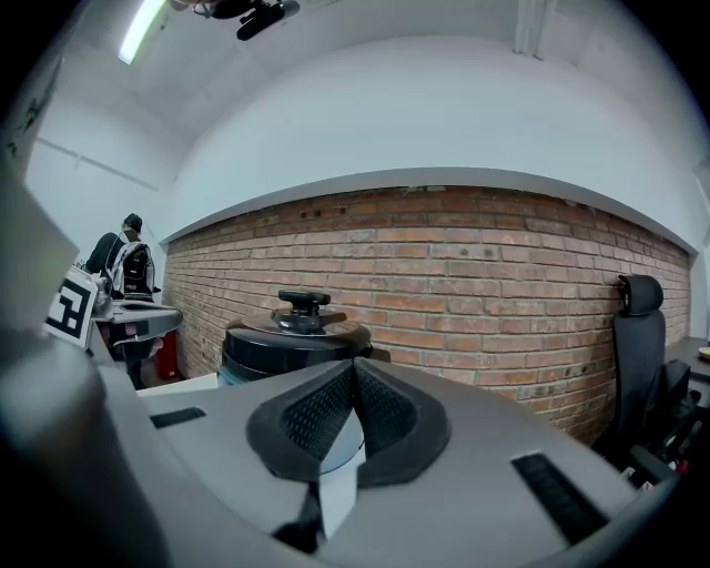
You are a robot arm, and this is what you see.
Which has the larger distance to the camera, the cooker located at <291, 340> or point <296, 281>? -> Point <296, 281>.
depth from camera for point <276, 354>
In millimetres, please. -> 172 mm.
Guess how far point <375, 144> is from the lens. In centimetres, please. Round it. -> 48 cm.
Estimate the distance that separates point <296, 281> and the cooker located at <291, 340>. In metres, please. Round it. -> 0.52 m.
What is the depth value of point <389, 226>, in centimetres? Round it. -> 58 cm.
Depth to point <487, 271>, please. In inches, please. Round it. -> 18 in.
